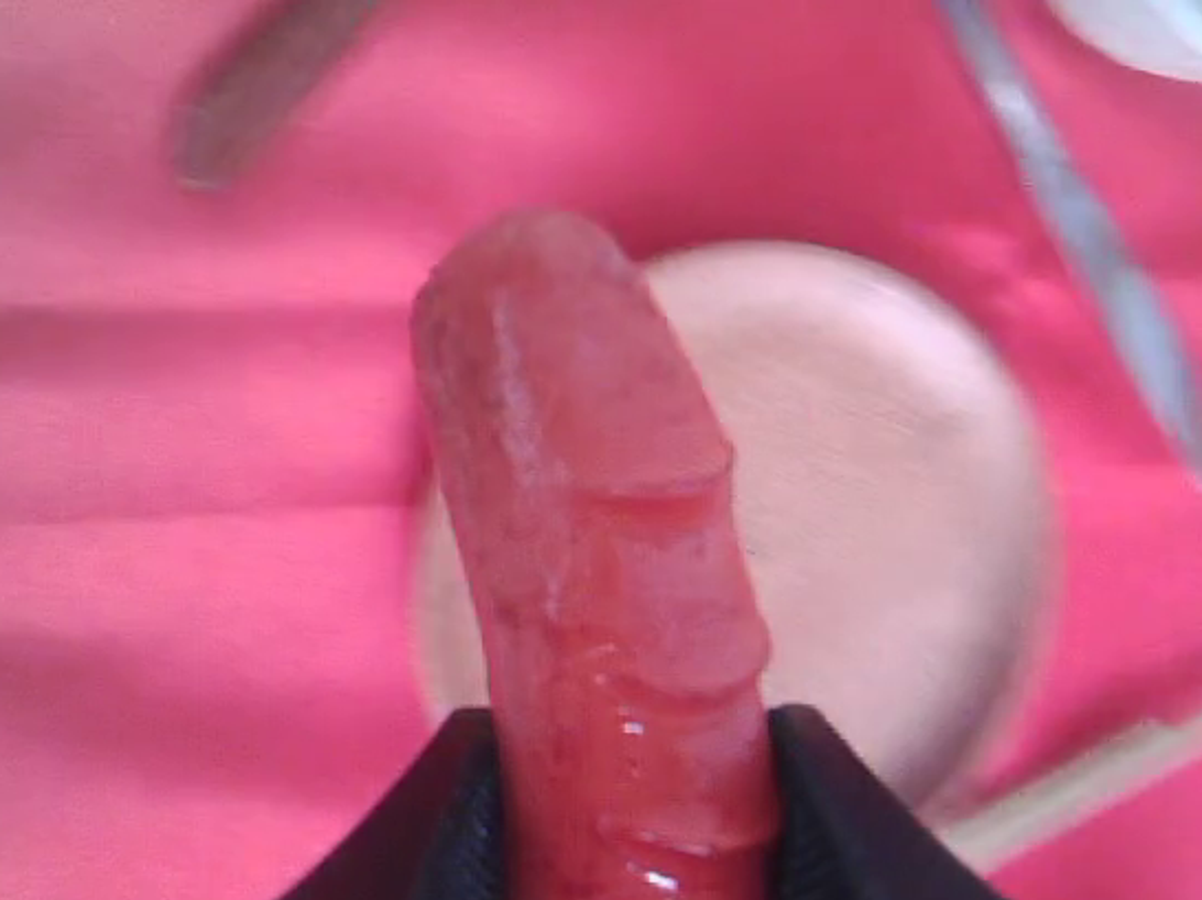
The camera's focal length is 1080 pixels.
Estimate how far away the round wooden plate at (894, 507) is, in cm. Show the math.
Physical span ≈ 12.7 cm
Opposite edges: (812, 246), (957, 770)
Span in pixels = √((957 - 812)² + (770 - 246)²) = 544 px
Depth = focal length · physical span / span in pixels = 1080 · 12.7 / 544 = 25.2 cm
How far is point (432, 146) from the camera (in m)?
0.22
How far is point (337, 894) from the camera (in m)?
0.07
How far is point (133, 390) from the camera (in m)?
0.21
